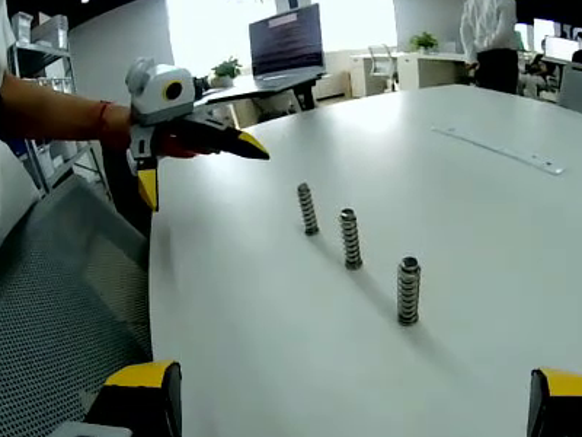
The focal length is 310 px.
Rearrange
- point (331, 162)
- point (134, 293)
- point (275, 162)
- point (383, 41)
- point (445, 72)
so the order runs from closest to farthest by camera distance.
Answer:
point (134, 293)
point (331, 162)
point (275, 162)
point (445, 72)
point (383, 41)

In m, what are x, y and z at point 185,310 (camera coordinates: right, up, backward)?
(-0.104, -0.087, -0.278)

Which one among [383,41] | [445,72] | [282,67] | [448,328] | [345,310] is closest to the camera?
[448,328]

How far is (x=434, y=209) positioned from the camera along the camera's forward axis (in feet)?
1.097

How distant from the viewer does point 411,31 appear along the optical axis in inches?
171.15

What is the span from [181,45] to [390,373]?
4406 millimetres

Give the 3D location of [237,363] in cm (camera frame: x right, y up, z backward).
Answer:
(-4.4, -10.9, -21.6)

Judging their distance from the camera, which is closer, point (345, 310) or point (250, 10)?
point (345, 310)

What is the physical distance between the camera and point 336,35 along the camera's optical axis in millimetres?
4141

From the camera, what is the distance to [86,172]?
9.916 feet

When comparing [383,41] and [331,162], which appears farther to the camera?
[383,41]

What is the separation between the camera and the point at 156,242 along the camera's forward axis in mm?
404

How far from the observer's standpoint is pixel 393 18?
4192 mm

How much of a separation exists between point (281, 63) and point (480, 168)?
85.0cm

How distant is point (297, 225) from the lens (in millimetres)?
364

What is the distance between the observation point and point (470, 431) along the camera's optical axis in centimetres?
12.7

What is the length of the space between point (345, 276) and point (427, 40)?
183.41 inches

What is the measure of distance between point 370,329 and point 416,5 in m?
5.881

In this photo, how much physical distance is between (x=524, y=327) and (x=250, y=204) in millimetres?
363

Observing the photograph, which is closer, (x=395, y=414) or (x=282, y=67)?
(x=395, y=414)

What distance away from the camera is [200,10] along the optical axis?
337.8cm

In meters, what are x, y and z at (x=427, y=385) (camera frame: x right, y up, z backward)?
(0.084, -0.109, -0.165)

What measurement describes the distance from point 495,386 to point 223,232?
0.335 m
